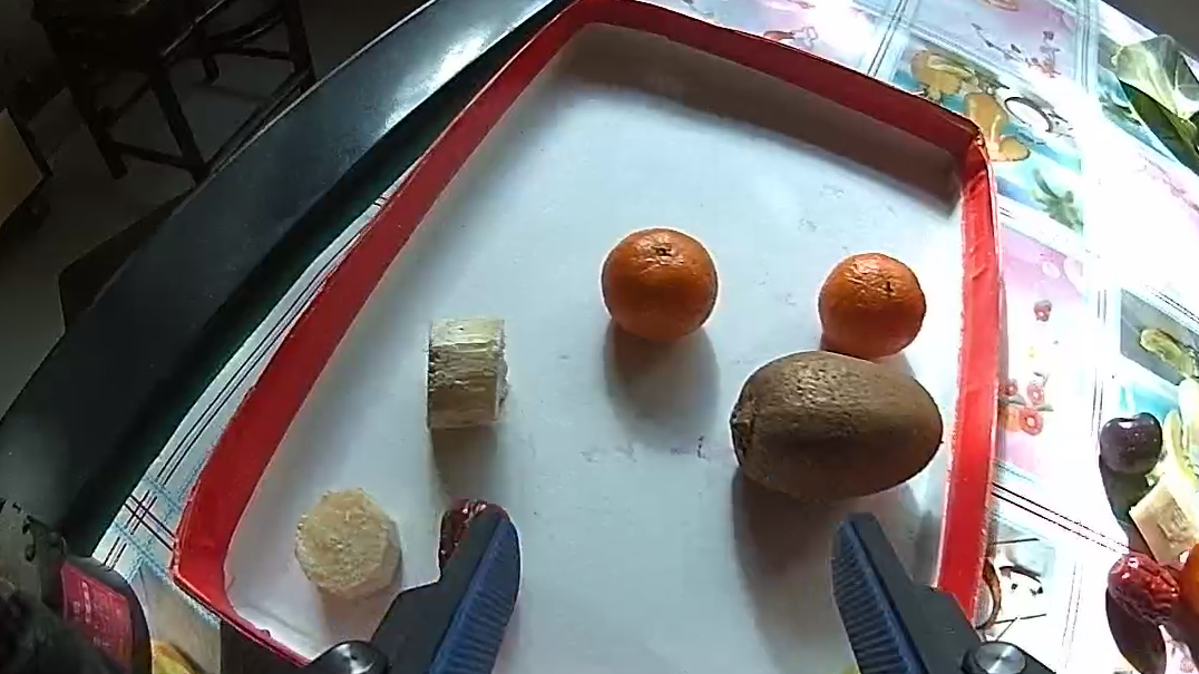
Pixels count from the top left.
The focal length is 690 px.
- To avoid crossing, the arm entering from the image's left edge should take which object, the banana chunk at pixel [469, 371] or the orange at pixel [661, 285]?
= the banana chunk
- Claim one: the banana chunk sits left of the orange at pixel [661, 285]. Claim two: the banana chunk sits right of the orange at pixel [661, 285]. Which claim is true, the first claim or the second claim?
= the first claim
